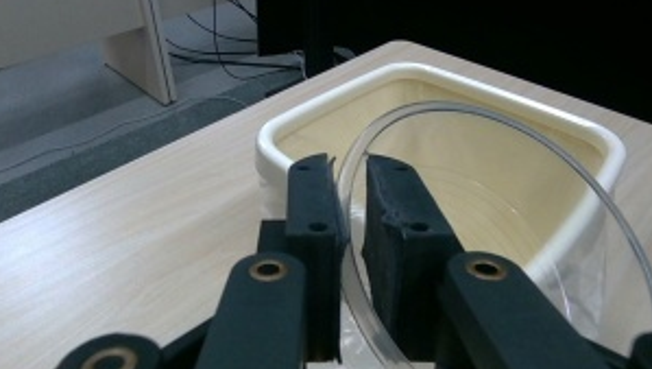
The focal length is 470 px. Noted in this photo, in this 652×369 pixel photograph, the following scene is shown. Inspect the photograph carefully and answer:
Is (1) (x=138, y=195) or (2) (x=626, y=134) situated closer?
(1) (x=138, y=195)

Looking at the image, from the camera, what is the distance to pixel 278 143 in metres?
0.264

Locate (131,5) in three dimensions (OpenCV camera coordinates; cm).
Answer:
(-65.5, -60.4, 154.0)

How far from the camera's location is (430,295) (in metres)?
0.081

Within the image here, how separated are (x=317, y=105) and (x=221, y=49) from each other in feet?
6.743

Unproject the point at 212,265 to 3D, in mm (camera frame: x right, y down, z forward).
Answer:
(-91, 64, 377)

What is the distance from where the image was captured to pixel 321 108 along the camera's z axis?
0.932 feet

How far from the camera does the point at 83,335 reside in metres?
0.327

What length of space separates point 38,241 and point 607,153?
0.422 meters

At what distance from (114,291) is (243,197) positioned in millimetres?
138

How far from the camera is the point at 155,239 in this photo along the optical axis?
15.69 inches

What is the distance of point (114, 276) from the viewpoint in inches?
14.42

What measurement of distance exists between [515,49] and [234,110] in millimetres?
1027

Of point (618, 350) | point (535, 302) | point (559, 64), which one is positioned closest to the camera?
point (535, 302)

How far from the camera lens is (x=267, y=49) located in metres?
1.774

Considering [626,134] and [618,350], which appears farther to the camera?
[626,134]

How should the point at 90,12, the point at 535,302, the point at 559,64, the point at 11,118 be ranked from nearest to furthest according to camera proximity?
the point at 535,302 < the point at 559,64 < the point at 90,12 < the point at 11,118

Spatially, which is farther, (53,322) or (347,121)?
(53,322)

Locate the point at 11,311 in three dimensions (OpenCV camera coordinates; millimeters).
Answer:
(-230, 93, 339)

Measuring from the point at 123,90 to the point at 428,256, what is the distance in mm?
2060

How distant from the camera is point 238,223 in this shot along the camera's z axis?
41.4 cm

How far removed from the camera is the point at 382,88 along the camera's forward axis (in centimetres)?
32.4

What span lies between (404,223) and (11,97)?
2226mm
